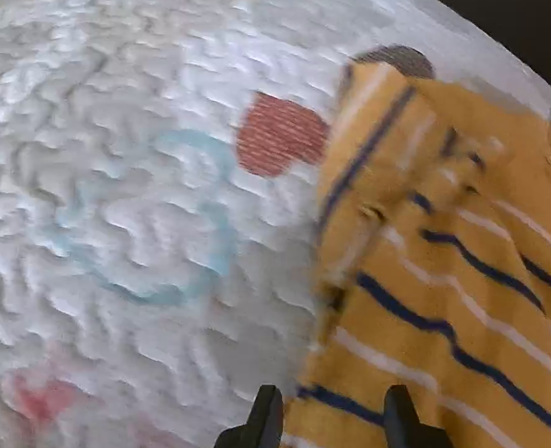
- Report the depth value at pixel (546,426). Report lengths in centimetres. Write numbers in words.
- Twelve centimetres.
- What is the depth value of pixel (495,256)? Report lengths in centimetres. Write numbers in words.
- Sixteen centimetres.
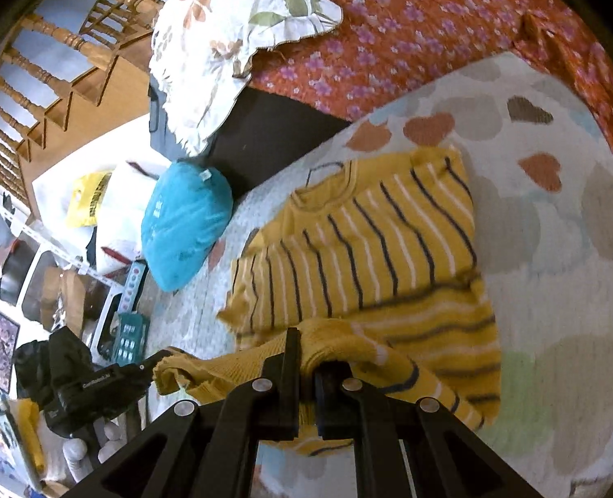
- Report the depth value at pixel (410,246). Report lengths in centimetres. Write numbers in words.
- Twenty-five centimetres.
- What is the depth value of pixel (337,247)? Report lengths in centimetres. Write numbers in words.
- Thirty-two centimetres.
